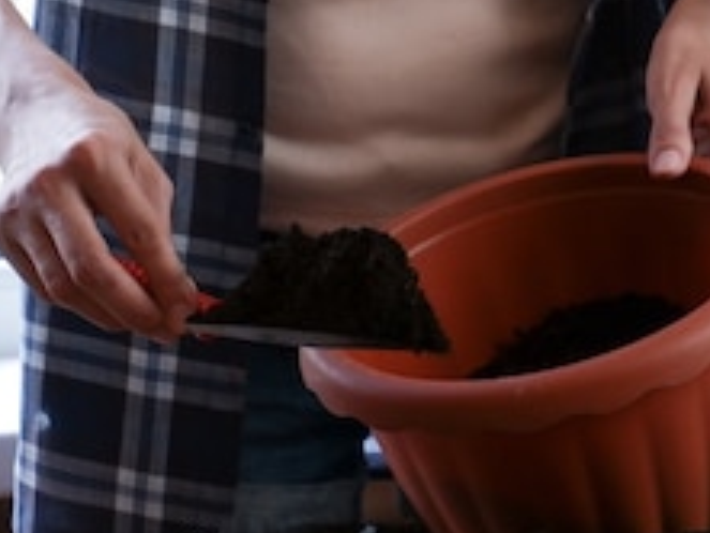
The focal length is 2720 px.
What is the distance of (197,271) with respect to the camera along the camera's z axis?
1.51 metres

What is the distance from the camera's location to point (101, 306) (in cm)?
123

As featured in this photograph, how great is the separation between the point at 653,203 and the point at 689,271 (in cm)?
4

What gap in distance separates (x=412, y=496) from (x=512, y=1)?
0.39 meters

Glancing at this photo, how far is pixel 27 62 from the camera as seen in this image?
130 cm

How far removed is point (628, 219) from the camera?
137 cm

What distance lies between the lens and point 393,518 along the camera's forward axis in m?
1.60

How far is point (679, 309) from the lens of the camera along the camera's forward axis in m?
1.34

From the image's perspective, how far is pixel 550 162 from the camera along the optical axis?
4.86ft

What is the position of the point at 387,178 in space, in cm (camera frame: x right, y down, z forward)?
(2, -5, 152)

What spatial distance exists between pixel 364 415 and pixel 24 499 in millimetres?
445

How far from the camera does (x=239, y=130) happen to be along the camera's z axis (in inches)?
59.4

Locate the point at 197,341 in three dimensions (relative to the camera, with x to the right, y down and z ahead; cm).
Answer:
(-9, 4, 153)

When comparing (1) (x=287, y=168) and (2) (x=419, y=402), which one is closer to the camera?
(2) (x=419, y=402)

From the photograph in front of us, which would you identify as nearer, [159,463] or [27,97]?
[27,97]

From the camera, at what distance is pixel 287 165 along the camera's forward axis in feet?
5.02

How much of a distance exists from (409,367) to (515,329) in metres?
0.08

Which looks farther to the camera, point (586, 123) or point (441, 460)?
point (586, 123)

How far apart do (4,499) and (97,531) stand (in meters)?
0.68

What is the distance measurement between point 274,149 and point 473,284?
0.67 feet

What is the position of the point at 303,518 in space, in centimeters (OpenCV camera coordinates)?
(-3, 14, 152)
